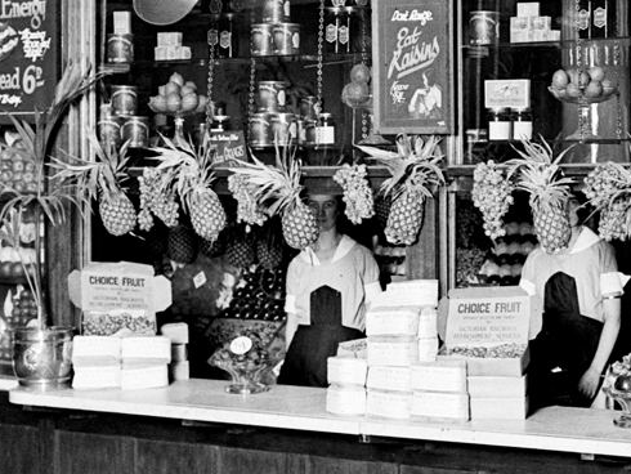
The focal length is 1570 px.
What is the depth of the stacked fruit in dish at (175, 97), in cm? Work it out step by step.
Edges: (148, 101), (210, 101)
Actual size ≈ 25.7 cm
Size in pixels = 210 - 148 = 62 px
Distance from the camera = focal length × actual size / size in pixels = 1570 × 25.7 / 62 = 650.8 cm
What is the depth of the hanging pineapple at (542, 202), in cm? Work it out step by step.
Edges: (524, 140), (567, 247)
Actual size ≈ 39.6 cm
Size in pixels = √((567 - 524)² + (247 - 140)²) = 115 px
Distance from the camera = focal length × actual size / size in pixels = 1570 × 39.6 / 115 = 540.6 cm
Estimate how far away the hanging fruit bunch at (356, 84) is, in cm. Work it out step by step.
Edges: (365, 63), (348, 106)
Actual size ≈ 17.8 cm
Size in pixels = √((365 - 348)² + (106 - 63)²) = 46 px
Distance from the camera = focal length × actual size / size in pixels = 1570 × 17.8 / 46 = 607.5 cm
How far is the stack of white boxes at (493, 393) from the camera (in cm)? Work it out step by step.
Edges: (497, 358), (497, 421)
Actual size ≈ 20.5 cm
Size in pixels = 421 - 358 = 63 px
Distance from the camera = focal length × actual size / size in pixels = 1570 × 20.5 / 63 = 510.9 cm
